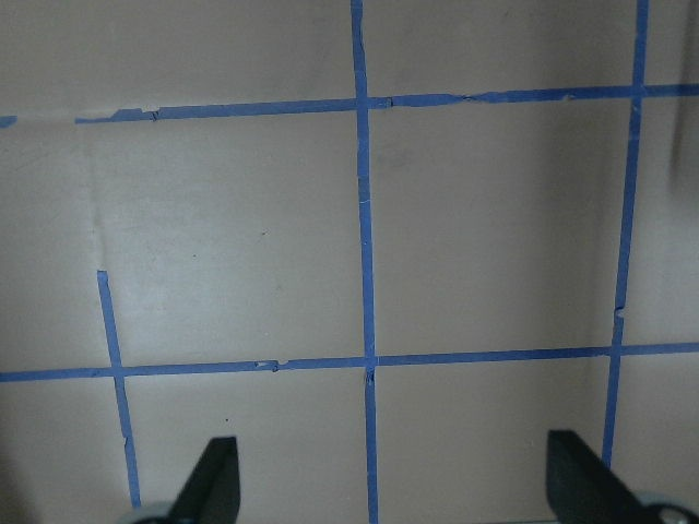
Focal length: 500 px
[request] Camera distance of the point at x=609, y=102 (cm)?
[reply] 43.9cm.
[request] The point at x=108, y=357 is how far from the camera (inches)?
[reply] 19.3in.
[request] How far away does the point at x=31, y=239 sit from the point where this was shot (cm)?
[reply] 46.2cm.
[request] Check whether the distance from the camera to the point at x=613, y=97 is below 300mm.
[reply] No.
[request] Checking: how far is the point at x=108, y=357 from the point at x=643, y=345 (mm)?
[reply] 520mm.
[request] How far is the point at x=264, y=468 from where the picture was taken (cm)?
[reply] 51.9cm.
